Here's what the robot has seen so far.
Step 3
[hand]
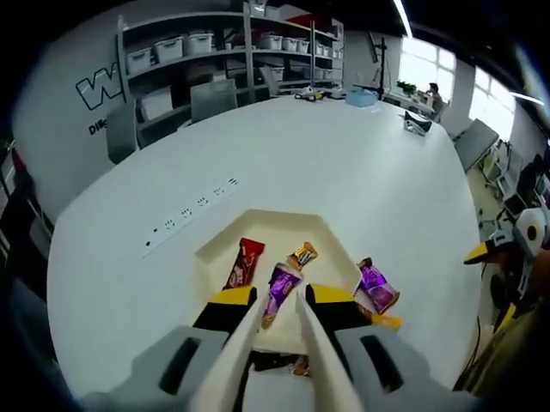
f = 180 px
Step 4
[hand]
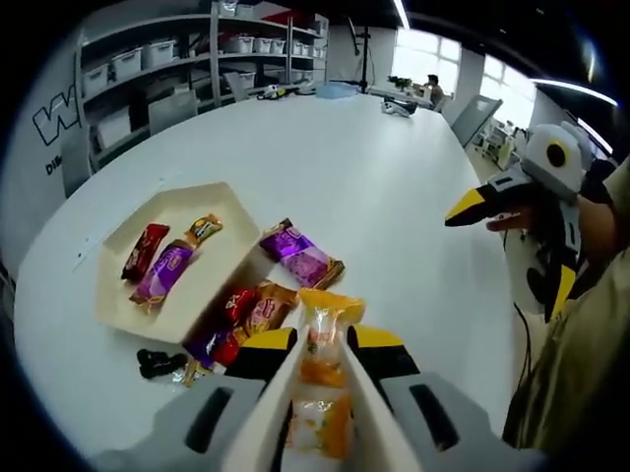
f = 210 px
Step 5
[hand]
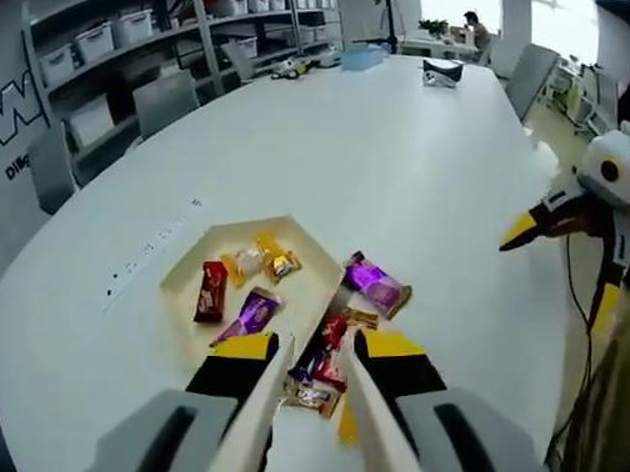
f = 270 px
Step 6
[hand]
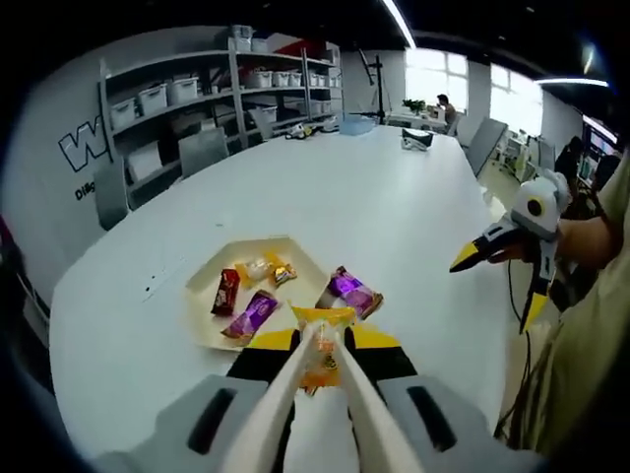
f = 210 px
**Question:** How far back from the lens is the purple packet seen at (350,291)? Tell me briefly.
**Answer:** Roughly 0.271 metres from the viewpoint.

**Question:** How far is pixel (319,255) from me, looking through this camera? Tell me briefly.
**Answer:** 0.358 metres or so.

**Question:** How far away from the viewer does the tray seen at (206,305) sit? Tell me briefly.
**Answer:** The depth is 0.275 metres.

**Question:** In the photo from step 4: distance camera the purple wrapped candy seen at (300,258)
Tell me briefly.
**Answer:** Looks like 0.180 metres.

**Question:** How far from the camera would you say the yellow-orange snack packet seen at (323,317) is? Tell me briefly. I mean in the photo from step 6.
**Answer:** Somewhere near 0.144 metres.

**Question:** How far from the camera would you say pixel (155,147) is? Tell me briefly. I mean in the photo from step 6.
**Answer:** That's 1.490 metres.

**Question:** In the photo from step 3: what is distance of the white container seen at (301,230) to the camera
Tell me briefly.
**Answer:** The white container seen at (301,230) sits about 0.281 metres away.

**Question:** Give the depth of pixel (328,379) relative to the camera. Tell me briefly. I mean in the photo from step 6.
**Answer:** It's about 0.116 metres away.

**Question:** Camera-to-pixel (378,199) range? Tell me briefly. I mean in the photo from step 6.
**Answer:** That's 0.499 metres.

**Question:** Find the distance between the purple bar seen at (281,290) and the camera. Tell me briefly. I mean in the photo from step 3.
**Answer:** The depth is 0.202 metres.

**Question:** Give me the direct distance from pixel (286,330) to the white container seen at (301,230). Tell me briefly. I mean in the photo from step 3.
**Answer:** approx 0.151 metres

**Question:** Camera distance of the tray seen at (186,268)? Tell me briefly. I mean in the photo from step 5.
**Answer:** It's roughly 0.311 metres from the lens.

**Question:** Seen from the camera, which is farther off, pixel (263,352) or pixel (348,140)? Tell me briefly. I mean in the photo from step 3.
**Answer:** Pixel (348,140), by depth.

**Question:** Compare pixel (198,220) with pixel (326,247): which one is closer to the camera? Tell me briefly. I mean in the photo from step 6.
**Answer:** Pretty sure it's pixel (326,247).

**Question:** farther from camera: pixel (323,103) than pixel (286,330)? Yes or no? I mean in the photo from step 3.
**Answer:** yes

